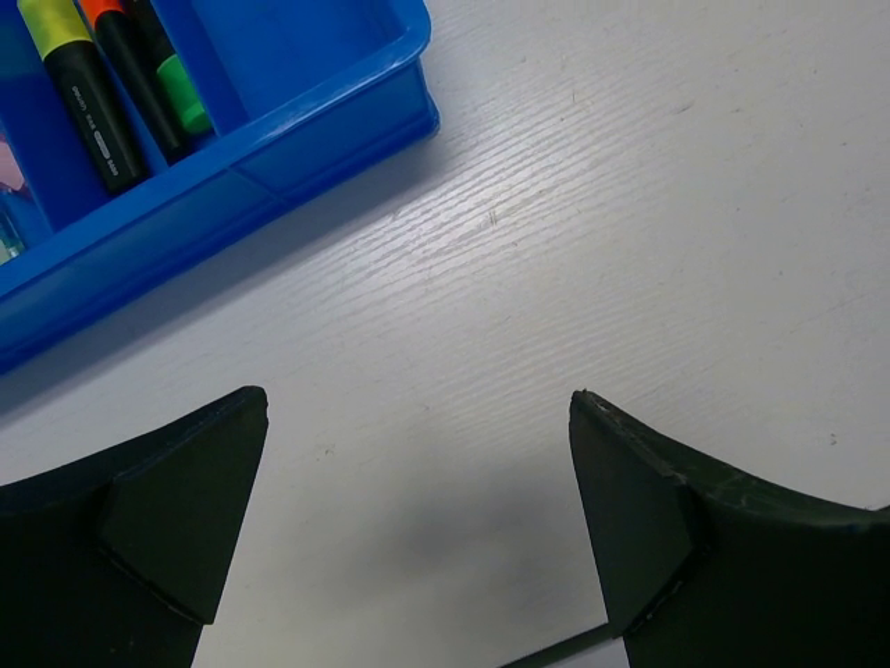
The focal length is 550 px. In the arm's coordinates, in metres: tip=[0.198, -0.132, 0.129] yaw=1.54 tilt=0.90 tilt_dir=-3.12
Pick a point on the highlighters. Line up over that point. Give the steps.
Highlighters: pixel (98, 117)
Going straight down, the gripper lands at: (442, 377)
Gap right in the picture ≈ -0.169 m
Gap up in the picture ≈ 0.129 m
Picture right, in the arm's axes = (cos(yaw), sin(yaw)) = (cos(1.54), sin(1.54)) = (0.031, 1.000)
Picture up, in the arm's axes = (-sin(yaw), cos(yaw)) = (-1.000, 0.031)
Move = gap right × picture right + gap up × picture up = -0.169 × (0.031, 1.000) + 0.129 × (-1.000, 0.031) = (-0.134, -0.165) m
Goal = tip + move = (0.198, -0.132) + (-0.134, -0.165) = (0.064, -0.297) m
Length of the move = √((-0.134)² + (-0.165)²) = 0.213 m
Lined up before the move (within 0.02 m)? 0.213 ≥ 0.02, so no
